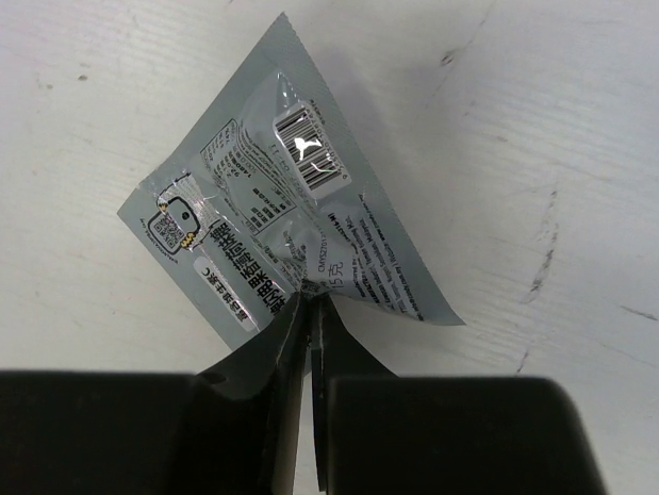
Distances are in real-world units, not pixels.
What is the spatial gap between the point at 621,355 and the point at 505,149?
0.08m

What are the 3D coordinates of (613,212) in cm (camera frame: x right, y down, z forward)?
(8.2, -1.0, 11.9)

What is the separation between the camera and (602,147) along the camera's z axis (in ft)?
0.38

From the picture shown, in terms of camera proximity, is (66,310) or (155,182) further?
(66,310)

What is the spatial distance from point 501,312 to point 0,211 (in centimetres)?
20.0

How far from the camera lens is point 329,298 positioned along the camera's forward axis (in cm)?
13.6

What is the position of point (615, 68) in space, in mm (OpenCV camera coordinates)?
(75, -47, 109)

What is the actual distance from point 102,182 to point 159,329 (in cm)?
6.2

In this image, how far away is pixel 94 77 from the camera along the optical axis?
144 millimetres

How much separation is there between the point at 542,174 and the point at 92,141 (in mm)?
153

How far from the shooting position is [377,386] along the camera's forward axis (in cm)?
3.3

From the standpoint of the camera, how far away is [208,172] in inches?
5.36

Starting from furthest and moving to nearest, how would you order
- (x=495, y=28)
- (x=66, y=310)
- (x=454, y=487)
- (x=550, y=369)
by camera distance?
(x=66, y=310)
(x=550, y=369)
(x=495, y=28)
(x=454, y=487)

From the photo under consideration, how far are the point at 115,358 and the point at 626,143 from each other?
0.20 m

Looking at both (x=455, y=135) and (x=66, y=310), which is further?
(x=66, y=310)

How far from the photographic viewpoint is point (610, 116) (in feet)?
0.37

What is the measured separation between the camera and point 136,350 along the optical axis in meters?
0.18

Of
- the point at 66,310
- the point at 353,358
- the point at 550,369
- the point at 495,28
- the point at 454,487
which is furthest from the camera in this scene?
the point at 66,310

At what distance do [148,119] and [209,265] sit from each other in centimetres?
5.4

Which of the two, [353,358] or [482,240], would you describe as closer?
[353,358]

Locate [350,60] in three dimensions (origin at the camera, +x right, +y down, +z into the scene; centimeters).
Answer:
(0.6, -5.5, 12.3)

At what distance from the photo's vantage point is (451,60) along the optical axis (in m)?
0.12

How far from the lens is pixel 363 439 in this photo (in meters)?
0.03
